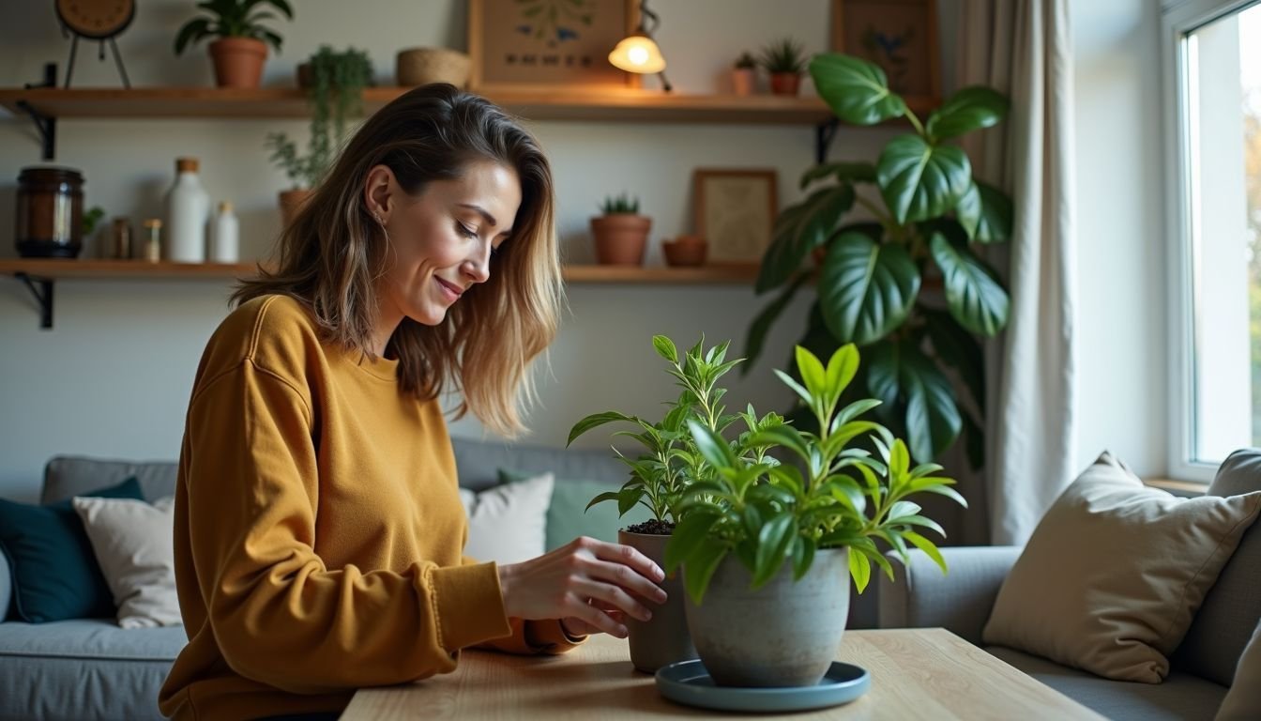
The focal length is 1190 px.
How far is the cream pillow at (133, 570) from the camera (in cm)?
296.7
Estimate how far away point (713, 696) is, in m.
1.057
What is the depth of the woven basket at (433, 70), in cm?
356.2
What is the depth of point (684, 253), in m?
3.693
